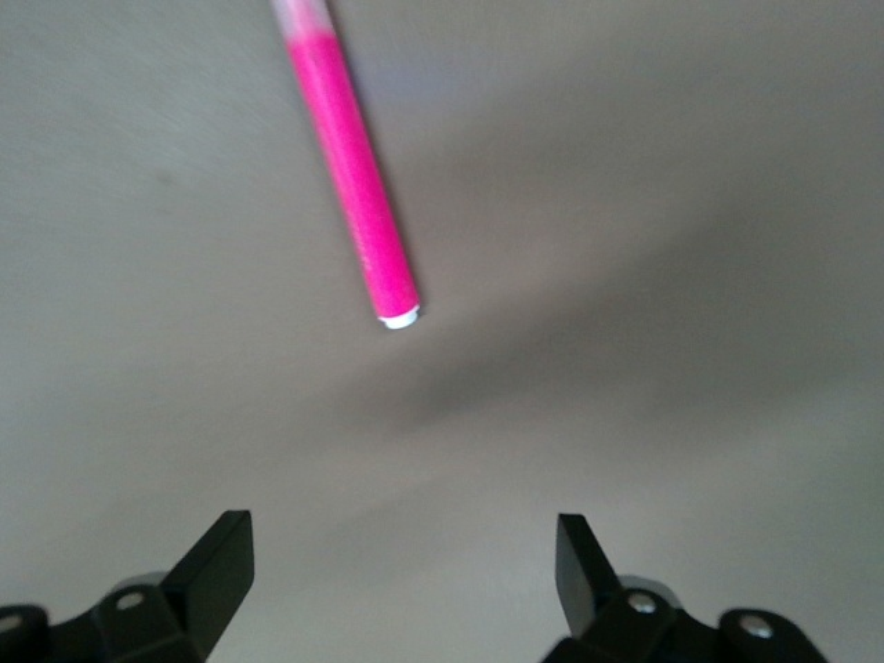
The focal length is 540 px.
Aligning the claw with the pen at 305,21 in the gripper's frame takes 31 millimetres left and 154 millimetres up.
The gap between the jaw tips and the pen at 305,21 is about 158 millimetres.
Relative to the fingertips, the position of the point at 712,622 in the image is lower.
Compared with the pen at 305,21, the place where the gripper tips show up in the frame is lower.
